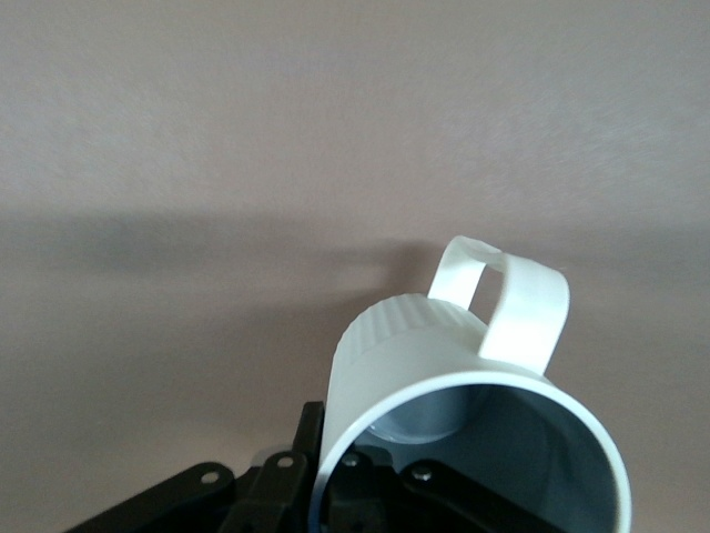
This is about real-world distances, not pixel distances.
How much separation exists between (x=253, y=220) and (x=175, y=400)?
10.6 centimetres

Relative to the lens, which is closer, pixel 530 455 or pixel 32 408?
pixel 530 455

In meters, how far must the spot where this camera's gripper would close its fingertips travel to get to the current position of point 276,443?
0.082

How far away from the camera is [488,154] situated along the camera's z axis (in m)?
0.201

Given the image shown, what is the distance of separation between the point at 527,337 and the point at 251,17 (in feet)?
0.590

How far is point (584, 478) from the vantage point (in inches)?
5.02

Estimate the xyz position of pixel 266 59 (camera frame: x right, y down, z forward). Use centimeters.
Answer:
(-4.2, -9.6, 19.6)

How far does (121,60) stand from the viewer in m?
0.197

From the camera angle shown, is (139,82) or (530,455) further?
(139,82)

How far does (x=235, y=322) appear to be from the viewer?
0.716 feet

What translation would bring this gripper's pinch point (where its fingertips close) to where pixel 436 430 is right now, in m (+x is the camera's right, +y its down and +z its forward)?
(0.047, 0.014, 0.031)

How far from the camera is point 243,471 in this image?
0.766 feet

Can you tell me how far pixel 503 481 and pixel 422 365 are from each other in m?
0.080

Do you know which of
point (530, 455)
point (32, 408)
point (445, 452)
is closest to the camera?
point (530, 455)

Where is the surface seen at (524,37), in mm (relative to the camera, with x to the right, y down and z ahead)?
(75, -104, 191)

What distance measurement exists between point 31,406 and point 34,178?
0.401 ft

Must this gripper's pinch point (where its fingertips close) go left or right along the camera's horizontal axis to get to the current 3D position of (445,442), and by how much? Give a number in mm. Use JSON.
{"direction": "right", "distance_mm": 50}

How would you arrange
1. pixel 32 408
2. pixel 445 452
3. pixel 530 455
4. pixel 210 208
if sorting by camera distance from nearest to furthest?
pixel 530 455, pixel 445 452, pixel 210 208, pixel 32 408

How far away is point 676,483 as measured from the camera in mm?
229

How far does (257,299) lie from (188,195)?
0.061 m

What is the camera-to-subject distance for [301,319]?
21.7cm

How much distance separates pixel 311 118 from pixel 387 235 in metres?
0.066

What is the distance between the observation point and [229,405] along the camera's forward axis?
0.743 ft

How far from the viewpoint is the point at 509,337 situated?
0.368 feet

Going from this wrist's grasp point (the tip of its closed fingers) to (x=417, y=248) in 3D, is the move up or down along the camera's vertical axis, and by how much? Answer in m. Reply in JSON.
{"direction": "up", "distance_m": 0.069}

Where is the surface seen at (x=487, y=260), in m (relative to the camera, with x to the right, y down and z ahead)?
(0.044, -0.003, 0.146)

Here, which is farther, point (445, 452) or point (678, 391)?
point (678, 391)
